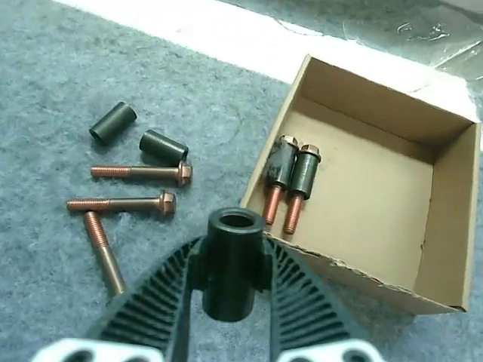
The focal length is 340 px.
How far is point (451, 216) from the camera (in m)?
0.249
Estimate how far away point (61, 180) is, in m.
0.251
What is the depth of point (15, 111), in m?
0.268
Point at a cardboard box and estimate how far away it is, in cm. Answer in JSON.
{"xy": [445, 219], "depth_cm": 25.5}
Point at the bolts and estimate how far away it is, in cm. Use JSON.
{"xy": [129, 202], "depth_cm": 24.3}
